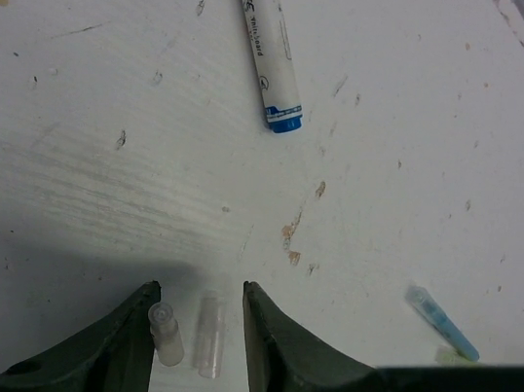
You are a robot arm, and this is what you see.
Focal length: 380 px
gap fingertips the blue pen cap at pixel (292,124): 7.9 cm.
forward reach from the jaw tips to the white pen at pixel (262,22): 8.1 cm.
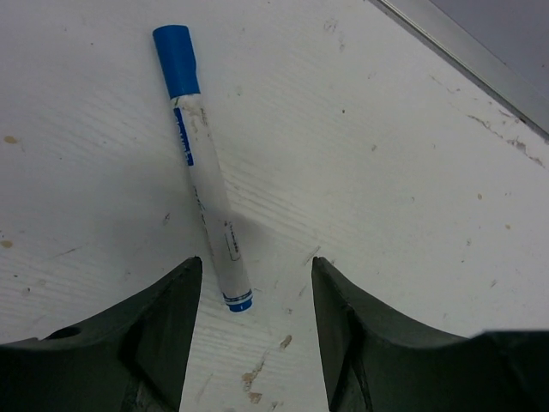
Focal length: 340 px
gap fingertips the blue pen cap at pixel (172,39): 10.8 cm.
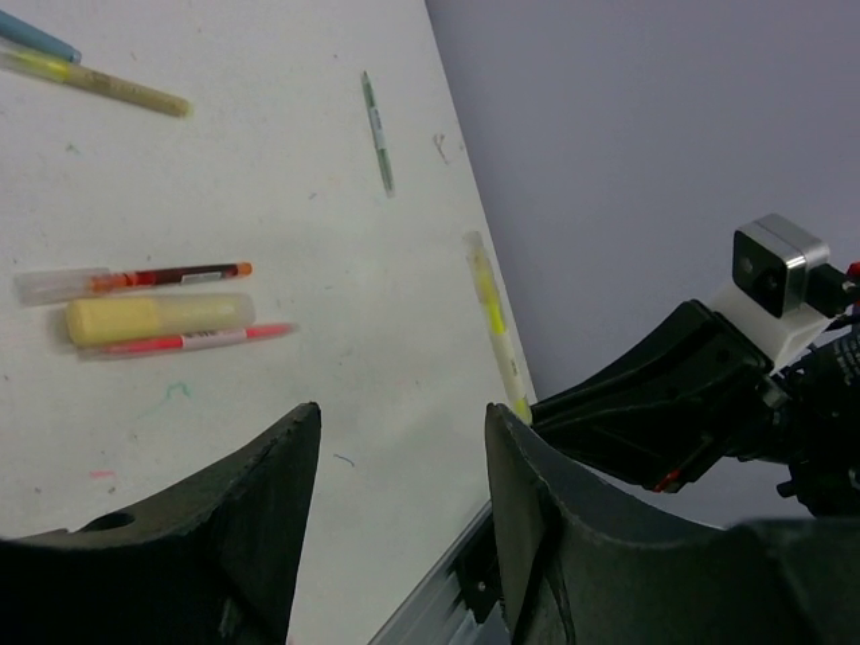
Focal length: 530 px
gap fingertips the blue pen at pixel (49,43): 30.6 cm.
